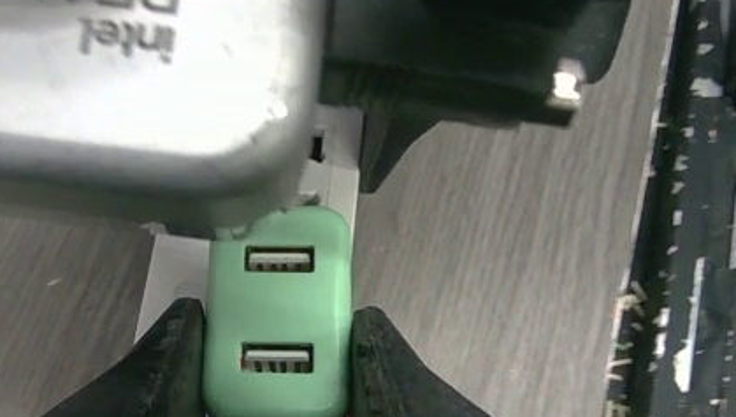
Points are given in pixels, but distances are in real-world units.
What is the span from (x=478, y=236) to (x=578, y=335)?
0.130 ft

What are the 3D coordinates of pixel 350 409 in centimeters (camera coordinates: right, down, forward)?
(-0.3, 3.4, 12.9)

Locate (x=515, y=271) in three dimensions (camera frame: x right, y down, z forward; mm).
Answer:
(42, 19, 227)

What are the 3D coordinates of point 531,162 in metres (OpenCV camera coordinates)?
(0.050, -0.014, 0.244)

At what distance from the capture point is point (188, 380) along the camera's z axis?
0.120m

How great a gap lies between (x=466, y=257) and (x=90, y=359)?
11.2 centimetres

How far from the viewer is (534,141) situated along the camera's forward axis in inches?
9.75

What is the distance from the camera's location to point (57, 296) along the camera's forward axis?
0.211 m

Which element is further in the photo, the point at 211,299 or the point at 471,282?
the point at 471,282

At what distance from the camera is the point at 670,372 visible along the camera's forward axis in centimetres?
21.7

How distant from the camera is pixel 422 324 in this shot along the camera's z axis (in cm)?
21.7

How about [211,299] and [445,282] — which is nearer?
[211,299]

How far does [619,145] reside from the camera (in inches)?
9.83

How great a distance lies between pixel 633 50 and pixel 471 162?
0.073 metres

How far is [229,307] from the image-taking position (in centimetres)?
13.0

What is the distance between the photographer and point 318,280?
0.132m

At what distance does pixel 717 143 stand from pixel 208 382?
193 mm

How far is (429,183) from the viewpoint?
0.238 m

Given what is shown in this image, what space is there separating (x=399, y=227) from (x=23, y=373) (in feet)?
0.380

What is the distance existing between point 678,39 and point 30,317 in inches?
9.01
